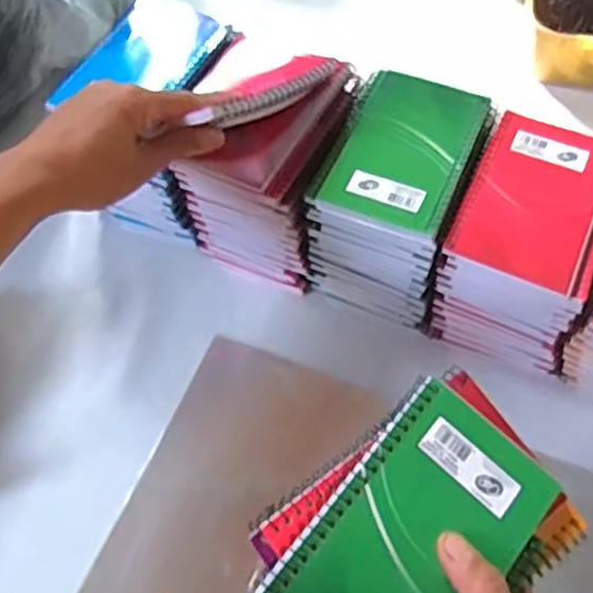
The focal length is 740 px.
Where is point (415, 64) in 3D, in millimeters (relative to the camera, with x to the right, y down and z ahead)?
(120, -234, 727)

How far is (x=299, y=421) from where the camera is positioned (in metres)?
0.597

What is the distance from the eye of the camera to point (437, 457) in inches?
14.41

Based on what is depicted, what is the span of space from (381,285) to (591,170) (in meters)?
0.167

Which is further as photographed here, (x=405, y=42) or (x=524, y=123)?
(x=405, y=42)

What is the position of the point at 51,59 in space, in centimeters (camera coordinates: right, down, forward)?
(-22.9, -22.1, 68.1)

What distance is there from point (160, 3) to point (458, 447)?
2.044 ft

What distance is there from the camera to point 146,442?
56.2 cm

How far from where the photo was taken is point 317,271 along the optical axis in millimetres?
572

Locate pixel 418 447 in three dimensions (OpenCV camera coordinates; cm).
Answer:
(5.9, 7.2, 36.7)

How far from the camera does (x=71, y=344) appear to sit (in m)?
0.609

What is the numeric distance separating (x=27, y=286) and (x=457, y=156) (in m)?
0.369

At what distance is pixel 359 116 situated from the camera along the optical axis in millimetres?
519

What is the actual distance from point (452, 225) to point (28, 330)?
1.161 feet

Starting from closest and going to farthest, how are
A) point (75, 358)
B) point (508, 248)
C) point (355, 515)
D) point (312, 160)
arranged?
point (355, 515) < point (508, 248) < point (312, 160) < point (75, 358)

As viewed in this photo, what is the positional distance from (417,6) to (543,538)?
1.880ft

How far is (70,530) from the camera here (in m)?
0.533

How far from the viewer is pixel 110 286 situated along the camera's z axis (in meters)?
0.629

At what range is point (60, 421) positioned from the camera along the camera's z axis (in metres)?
0.576

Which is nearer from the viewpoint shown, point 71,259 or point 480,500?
point 480,500

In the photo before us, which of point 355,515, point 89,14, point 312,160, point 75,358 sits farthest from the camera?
point 89,14

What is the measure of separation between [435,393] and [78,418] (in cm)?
31.2

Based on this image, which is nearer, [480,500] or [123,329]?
[480,500]
